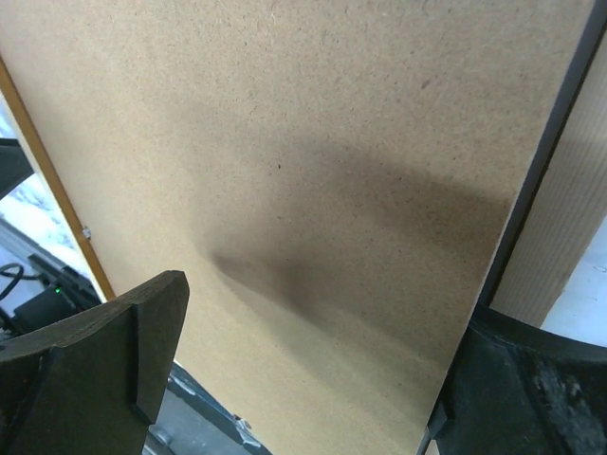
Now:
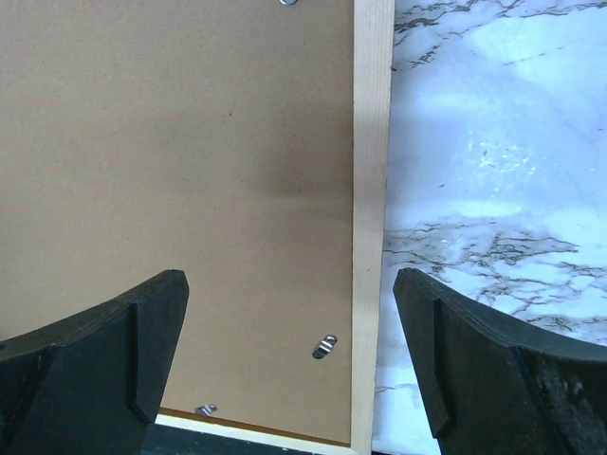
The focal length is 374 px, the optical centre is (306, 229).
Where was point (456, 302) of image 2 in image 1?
on the gripper
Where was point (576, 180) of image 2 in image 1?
out of view
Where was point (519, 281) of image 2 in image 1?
out of view
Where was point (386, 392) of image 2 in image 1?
out of view
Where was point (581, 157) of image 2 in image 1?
out of view
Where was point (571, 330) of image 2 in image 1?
out of view
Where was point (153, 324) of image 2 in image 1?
on the gripper
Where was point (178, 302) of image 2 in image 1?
on the gripper
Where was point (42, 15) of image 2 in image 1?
out of view
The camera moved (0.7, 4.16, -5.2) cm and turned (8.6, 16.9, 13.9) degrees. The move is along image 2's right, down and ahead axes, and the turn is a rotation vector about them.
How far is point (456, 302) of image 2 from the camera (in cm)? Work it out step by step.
Same point in image 1: it moves with the camera, so can't triangulate
Estimated depth ~ 10.3 cm
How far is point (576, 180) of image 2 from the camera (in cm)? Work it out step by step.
Same point in image 1: out of view, so can't triangulate
Estimated depth ~ 16.7 cm
